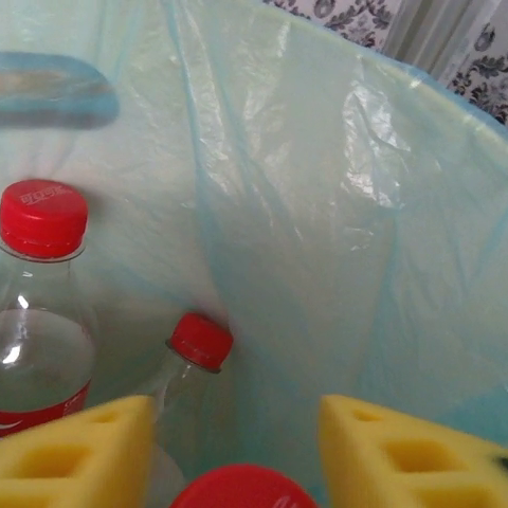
Input: Would someone who claims the red cap at (42, 212) lies left of the image centre be mistaken?
1) no
2) yes
Output: 1
Input: If a curtain were drawn across the photo starting from the right edge, would the red cap at (42, 212) be hidden before the centre is?
1) yes
2) no
Output: 2
Input: Suppose the picture were reflected as in a mirror. Where would the red-capped bottle at (18, 365) sit relative to the gripper, left or right?
1) right
2) left
Output: 1
Input: Which half of the photo, left or right, would you crop off to keep the red-capped bottle at (18, 365)?
1) right
2) left
Output: 1
